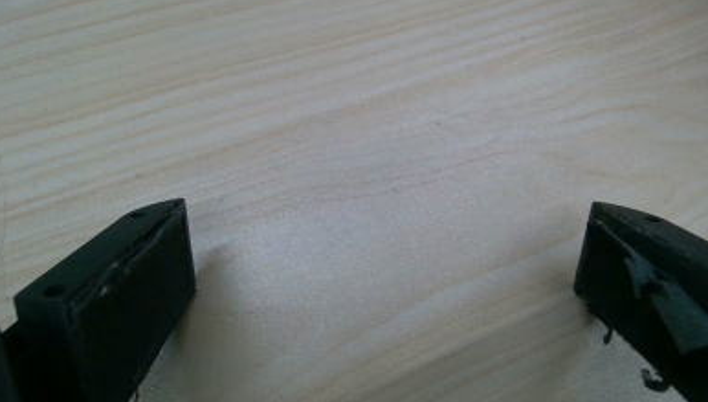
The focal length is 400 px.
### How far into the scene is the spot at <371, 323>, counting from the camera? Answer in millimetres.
123

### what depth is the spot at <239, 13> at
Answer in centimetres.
16.5

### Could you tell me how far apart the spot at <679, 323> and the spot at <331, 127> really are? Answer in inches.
4.4

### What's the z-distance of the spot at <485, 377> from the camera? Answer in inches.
4.7

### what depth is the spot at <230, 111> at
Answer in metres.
0.147

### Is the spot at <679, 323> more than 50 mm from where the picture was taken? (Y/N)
Y

